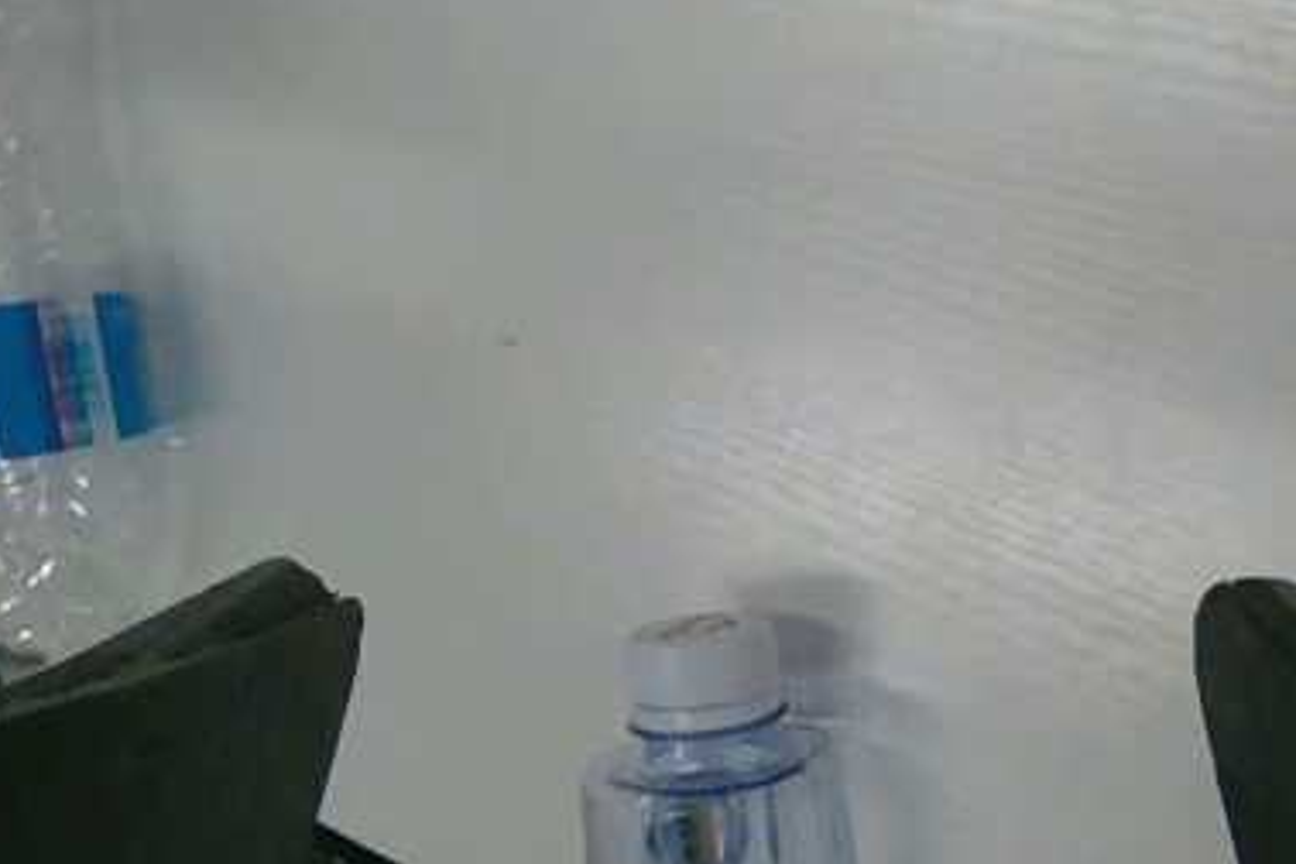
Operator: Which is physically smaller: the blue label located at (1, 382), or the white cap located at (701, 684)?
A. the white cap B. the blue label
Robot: A
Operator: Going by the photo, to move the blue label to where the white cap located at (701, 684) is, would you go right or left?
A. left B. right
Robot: B
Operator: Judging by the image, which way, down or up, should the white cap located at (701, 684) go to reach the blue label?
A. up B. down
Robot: A
